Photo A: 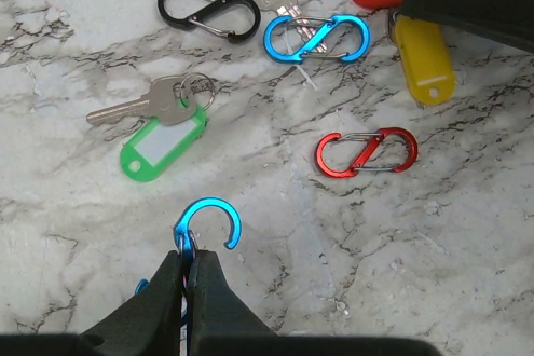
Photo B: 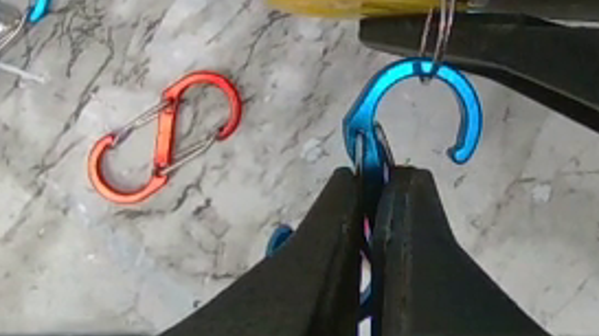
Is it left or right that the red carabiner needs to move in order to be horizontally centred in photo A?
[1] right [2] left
[2]
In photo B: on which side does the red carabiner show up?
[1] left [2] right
[1]
